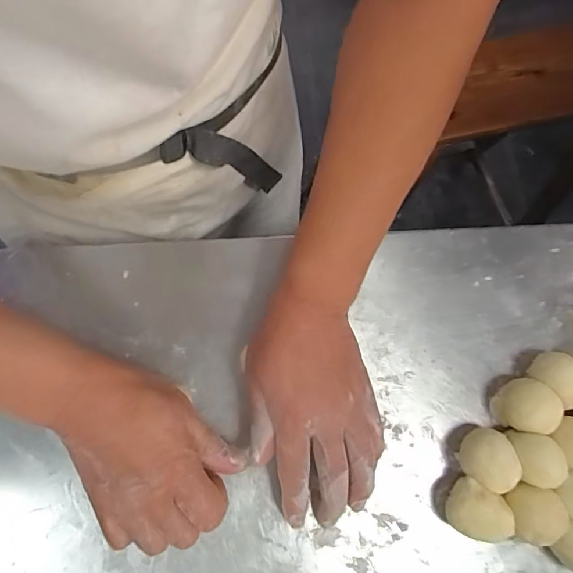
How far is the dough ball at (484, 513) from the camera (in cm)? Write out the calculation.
Opposite edges: (448, 494), (514, 534)
Actual span ≈ 5.8 cm
Span in pixels = √((514 − 448)² + (534 − 494)²) = 77 px
Focal length ≈ 450 px
Depth = focal length × actual span ÷ span in pixels = 450 × 5.8 ÷ 77 = 33.9 cm
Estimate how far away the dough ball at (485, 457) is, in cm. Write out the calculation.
Opposite edges: (462, 439), (521, 478)
Actual span ≈ 5.4 cm
Span in pixels = √((521 − 462)² + (478 − 439)²) = 71 px
Depth = focal length × actual span ÷ span in pixels = 450 × 5.4 ÷ 71 = 34.2 cm
